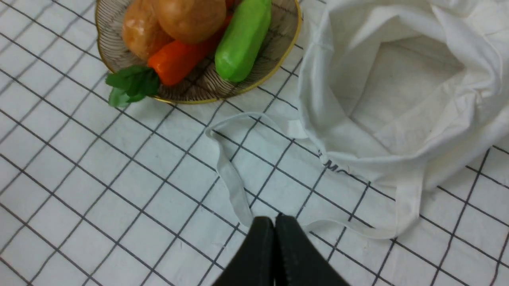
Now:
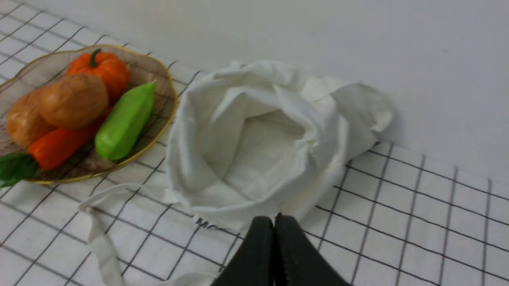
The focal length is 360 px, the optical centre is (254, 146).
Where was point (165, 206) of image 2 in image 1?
[289, 140]
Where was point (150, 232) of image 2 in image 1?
[275, 167]
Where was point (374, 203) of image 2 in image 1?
out of view
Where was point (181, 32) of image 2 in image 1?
out of view
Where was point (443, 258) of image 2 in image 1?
out of view
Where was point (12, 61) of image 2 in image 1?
out of view
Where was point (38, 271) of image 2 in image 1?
[170, 190]
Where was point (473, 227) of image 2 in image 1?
out of view
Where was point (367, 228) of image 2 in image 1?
out of view
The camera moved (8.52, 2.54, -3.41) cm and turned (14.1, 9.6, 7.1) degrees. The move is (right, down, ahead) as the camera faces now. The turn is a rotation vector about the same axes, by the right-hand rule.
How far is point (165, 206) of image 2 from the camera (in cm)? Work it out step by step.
In image 1: (289, 140)
Lens distortion: small
Corrected for the turn = (289, 140) rotated by (-14.1, -9.6, -7.1) degrees = (233, 229)
Disparity in x = 233 - 165 = 68 px
Pixels from centre = 233 - 254 = -21 px
Depth = (focal length * move right - pixels from centre * move ahead) / disparity = (360 * 8.52 - (-21) * (-3.41)) / 68 = (3067.2 - 71.61) / 68 = 2995.59 / 68 = 44.1 cm
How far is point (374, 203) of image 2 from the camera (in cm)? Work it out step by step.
In image 1: out of view, so can't triangulate
Estimated depth ~ 48.1 cm
